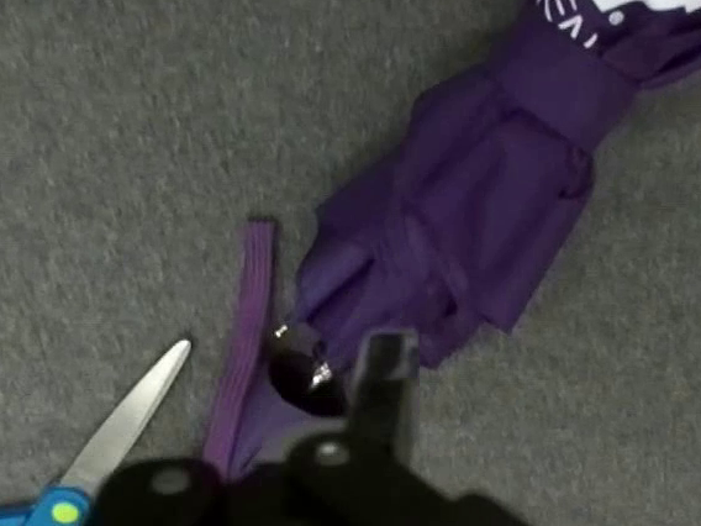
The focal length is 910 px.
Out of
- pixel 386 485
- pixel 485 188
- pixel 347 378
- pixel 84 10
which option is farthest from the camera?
pixel 347 378

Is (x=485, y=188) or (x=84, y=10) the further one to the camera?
(x=84, y=10)

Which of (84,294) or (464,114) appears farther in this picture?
(84,294)

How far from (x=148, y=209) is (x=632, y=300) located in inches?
7.38

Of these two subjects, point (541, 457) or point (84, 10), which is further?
point (541, 457)

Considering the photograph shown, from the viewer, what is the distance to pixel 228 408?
13.64 inches

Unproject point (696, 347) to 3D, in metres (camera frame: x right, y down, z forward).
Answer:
(0.144, 0.035, 0.360)

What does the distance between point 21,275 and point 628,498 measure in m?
0.267

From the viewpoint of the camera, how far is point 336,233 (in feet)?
1.013

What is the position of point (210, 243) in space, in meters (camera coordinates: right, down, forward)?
(-0.050, -0.007, 0.347)

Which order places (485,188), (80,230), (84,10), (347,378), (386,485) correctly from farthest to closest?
(347,378) > (80,230) > (84,10) > (485,188) > (386,485)

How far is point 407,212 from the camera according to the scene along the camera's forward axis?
280 millimetres

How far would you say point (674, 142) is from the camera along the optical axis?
0.323m

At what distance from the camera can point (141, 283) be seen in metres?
0.355

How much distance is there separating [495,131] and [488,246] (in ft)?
0.119

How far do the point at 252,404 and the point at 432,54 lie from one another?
143 millimetres

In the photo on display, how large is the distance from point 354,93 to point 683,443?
20.9 cm

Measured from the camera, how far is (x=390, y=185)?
0.953ft

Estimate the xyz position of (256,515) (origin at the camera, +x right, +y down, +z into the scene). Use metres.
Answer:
(-0.011, 0.031, 0.113)

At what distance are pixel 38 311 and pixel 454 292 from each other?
0.165 metres

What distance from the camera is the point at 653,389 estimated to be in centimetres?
37.0

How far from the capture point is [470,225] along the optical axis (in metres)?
0.276

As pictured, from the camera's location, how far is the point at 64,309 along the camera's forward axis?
0.360m
